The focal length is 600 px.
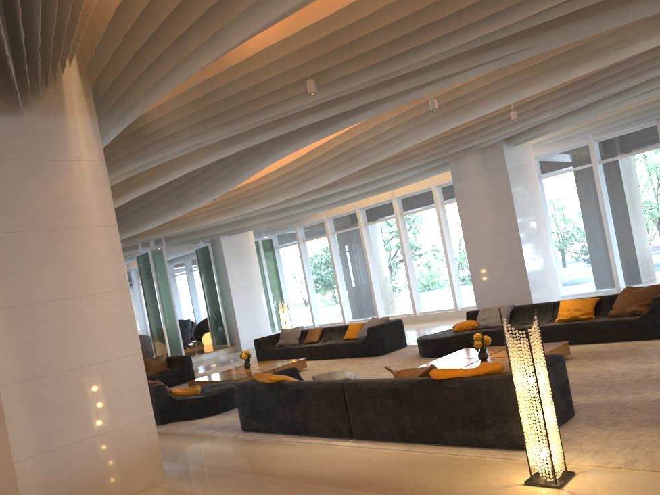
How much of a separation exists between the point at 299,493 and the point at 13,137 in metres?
3.87

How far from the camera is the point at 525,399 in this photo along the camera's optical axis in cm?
401

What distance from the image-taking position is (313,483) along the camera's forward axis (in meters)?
4.78

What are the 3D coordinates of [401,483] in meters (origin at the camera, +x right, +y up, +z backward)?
(0.53, -1.77, -4.39)

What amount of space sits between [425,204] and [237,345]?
281 inches

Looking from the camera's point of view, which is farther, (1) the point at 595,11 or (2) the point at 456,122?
(2) the point at 456,122

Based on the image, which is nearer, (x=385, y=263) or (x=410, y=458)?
(x=410, y=458)

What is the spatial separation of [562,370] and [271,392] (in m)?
3.12

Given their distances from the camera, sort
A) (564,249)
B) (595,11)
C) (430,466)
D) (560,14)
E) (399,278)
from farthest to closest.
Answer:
(399,278), (564,249), (595,11), (560,14), (430,466)

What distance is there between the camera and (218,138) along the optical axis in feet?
24.1

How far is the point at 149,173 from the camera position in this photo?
363 inches

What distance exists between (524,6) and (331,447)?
437 cm

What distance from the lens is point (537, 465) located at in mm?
3870

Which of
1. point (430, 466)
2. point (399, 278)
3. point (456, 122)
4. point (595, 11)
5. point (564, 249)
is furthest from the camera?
point (399, 278)

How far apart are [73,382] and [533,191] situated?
9.68 m

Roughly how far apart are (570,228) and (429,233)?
387 centimetres

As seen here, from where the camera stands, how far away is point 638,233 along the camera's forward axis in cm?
1242

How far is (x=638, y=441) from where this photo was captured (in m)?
4.25

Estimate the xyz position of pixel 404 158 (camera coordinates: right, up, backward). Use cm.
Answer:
(148, 176, -1194)

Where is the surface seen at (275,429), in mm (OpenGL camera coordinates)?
(-607, -2022, -6609)

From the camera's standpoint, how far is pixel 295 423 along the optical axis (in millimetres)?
6353

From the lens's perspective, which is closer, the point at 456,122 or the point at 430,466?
the point at 430,466

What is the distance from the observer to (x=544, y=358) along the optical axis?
12.9 feet
